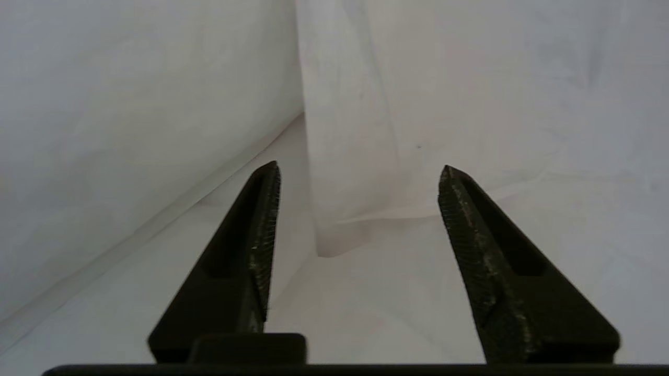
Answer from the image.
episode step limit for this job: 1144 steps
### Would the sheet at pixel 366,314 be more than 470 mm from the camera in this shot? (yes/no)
No

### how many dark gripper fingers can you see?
there are two dark gripper fingers.

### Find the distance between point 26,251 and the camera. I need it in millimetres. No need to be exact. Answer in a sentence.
The camera's distance to point 26,251 comes out to 169 mm.

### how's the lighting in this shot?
pretty dim

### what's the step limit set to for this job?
1144 steps

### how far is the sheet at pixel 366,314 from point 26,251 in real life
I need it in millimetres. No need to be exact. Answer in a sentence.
Point 26,251 and the sheet at pixel 366,314 sit about 192 mm from each other.

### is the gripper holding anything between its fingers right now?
no, nothing is gripped

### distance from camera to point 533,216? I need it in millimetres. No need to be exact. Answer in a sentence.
The camera's distance to point 533,216 comes out to 259 mm.

